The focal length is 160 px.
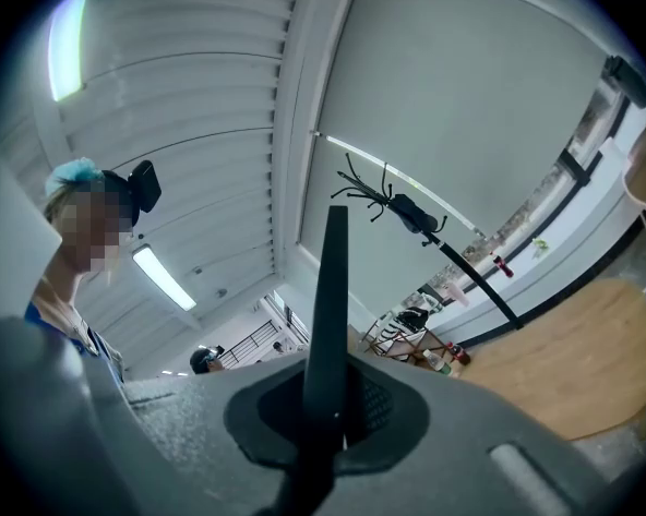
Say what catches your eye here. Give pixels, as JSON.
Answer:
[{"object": "wooden table", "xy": [593, 358]}]

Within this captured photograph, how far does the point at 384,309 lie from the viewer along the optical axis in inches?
78.46

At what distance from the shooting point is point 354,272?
83.24 inches

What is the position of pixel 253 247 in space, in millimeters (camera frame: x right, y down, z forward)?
(-1096, -179, 2520)

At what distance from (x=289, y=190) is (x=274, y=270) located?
1810 millimetres

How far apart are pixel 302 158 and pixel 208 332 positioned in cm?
307.5

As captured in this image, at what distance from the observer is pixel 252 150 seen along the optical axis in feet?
5.13

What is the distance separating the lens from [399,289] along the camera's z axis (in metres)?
1.70

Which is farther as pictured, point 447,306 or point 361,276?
point 361,276

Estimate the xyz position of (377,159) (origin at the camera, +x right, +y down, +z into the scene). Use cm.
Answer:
(45.5, -85.6, 127.5)

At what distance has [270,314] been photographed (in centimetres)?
650.4

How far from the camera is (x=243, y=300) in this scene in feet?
9.59

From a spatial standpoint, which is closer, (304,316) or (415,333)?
(415,333)

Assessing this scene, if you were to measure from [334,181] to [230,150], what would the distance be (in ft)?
3.67

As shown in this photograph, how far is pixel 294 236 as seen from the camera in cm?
256.3

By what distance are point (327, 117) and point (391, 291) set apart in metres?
1.99

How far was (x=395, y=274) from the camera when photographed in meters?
1.66

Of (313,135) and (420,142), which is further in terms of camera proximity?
(313,135)
